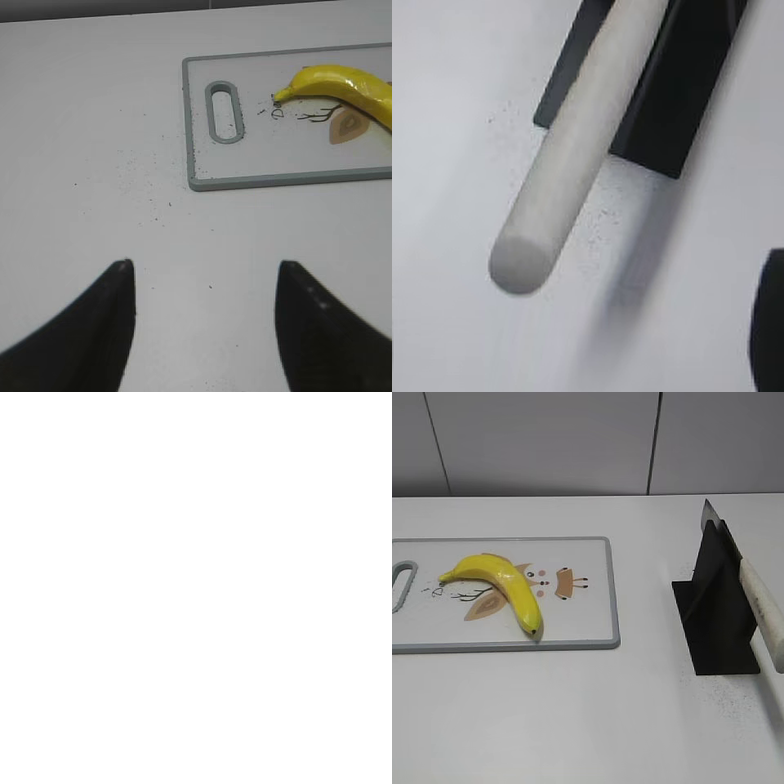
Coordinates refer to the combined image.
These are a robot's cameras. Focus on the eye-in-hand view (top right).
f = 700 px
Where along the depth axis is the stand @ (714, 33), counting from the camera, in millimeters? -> 347 millimeters
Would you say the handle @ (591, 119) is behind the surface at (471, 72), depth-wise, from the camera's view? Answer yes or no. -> No
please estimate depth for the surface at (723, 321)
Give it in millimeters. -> 343 millimeters
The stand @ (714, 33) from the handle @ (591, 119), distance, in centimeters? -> 16.7 centimeters
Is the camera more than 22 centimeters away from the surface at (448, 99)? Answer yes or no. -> Yes
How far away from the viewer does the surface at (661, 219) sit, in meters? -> 0.348 meters
